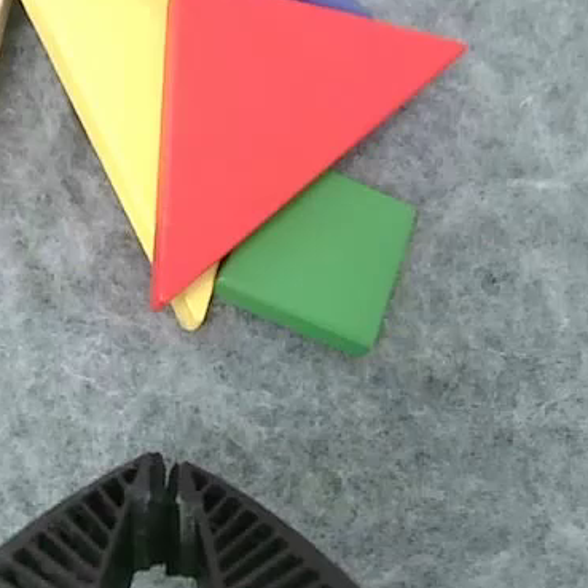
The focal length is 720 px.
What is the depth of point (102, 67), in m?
0.147
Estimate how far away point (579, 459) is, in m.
0.167
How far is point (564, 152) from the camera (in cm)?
18.2
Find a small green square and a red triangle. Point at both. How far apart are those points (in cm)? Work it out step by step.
Small green square: pixel (316, 271), depth ≈ 15.4 cm
Red triangle: pixel (281, 83), depth ≈ 15.0 cm
Difference in the image plane ≈ 3.9 cm
Depth difference = 15.4 - 15.0 = 0.4 cm
Straight-line distance = sqrt(difference in the image plane^2 + depth difference^2) = sqrt(3.9^2 + 0.4^2) = 3.9 cm
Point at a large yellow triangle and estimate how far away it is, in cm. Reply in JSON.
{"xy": [99, 27], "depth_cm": 14.8}
